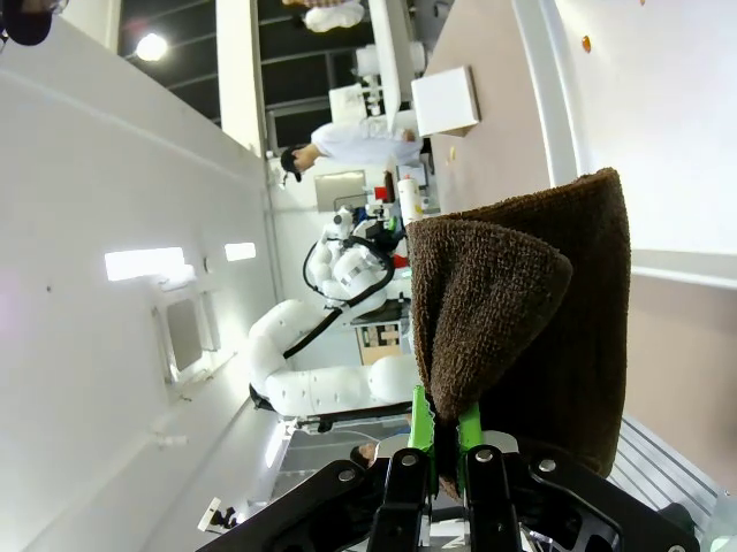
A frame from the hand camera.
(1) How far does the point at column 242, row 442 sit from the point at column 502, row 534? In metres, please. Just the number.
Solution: 4.30
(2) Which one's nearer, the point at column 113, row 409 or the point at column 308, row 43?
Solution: point at column 113, row 409
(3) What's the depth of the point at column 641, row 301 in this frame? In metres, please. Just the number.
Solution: 0.29
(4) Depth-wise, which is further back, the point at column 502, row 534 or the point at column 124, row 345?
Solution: point at column 124, row 345
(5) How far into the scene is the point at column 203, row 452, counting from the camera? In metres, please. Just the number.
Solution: 3.06
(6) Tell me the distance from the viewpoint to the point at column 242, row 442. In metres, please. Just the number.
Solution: 3.91
